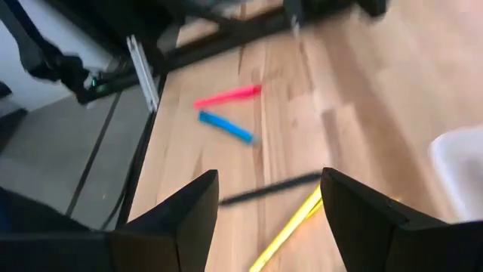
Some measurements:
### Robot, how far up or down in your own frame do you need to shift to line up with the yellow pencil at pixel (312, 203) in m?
0.112 down

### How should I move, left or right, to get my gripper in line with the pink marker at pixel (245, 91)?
left

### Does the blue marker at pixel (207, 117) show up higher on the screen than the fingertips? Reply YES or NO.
YES

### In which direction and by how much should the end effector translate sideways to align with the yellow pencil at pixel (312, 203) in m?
0.065 to the right

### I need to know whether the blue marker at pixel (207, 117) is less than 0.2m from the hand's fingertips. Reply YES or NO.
NO

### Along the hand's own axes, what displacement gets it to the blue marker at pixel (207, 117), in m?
0.077 to the left, 0.064 down, 0.312 forward

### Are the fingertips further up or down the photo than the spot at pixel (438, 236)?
up

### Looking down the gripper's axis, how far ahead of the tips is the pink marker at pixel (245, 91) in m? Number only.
0.328

